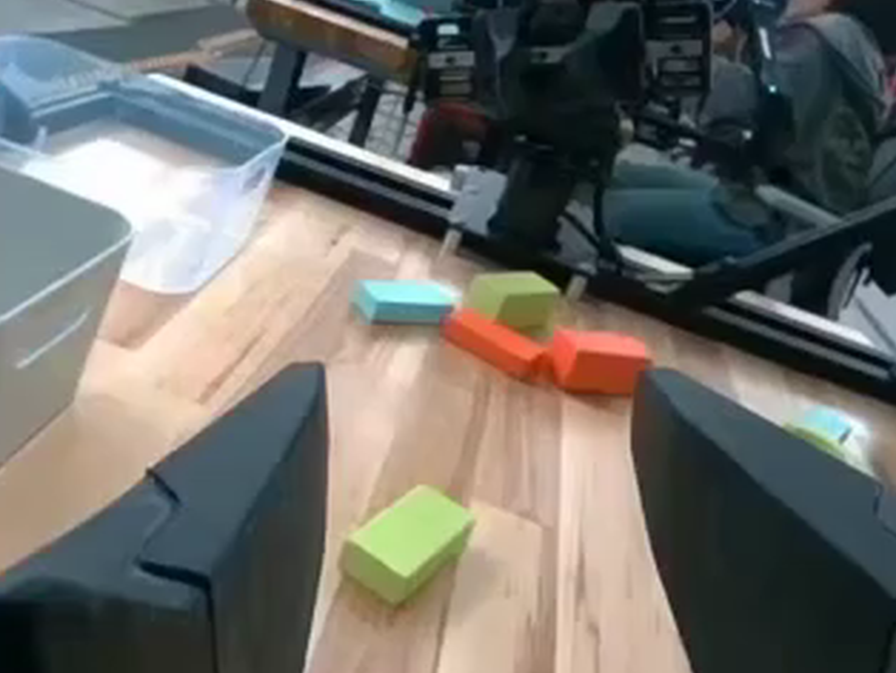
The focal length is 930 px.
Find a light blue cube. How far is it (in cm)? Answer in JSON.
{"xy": [389, 300], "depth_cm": 57.0}
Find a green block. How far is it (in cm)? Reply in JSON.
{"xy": [406, 543], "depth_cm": 35.6}
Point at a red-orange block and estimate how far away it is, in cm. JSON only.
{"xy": [477, 332], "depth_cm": 57.7}
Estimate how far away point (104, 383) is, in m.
0.414
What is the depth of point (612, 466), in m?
0.498
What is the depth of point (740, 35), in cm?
60.4
